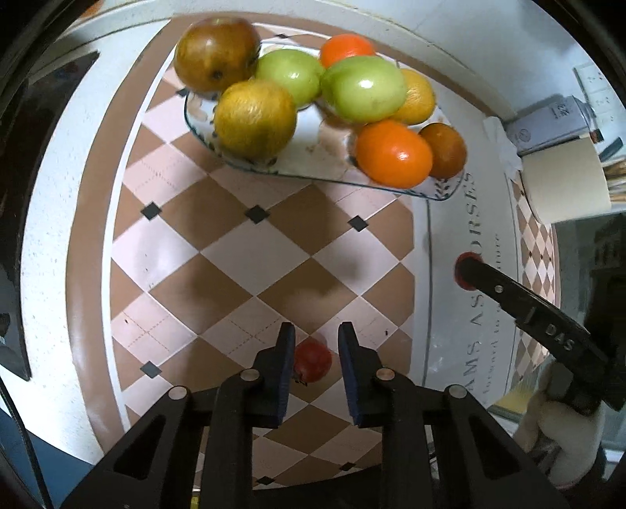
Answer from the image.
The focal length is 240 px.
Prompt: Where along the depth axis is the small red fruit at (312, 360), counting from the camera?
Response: That's 15.1 centimetres.

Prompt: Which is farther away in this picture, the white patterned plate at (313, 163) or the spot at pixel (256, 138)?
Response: The white patterned plate at (313, 163) is farther.

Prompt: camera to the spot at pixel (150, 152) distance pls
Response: 14.4 centimetres from the camera.

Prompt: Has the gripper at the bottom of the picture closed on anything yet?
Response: No, its jaws are open on either side of a small red fruit, without clearly gripping it.

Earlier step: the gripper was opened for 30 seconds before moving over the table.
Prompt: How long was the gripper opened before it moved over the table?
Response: It was opened for 30 seconds.

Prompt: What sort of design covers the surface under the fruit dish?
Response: It has a tile-like pattern of brown and pale diamonds with small black diamonds at some corners.

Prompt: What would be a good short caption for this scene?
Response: Robot grippers near a dish of fruit

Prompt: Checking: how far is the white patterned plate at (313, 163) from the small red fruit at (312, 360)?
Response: Straight line: 14.4 centimetres.

